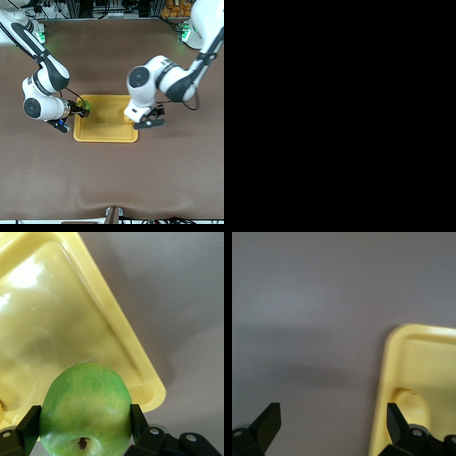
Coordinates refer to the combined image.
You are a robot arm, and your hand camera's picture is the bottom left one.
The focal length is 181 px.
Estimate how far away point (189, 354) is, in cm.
23.0
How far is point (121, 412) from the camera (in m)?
0.13
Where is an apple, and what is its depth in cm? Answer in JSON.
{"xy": [86, 411], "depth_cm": 11.9}
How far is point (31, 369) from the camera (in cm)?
26.7
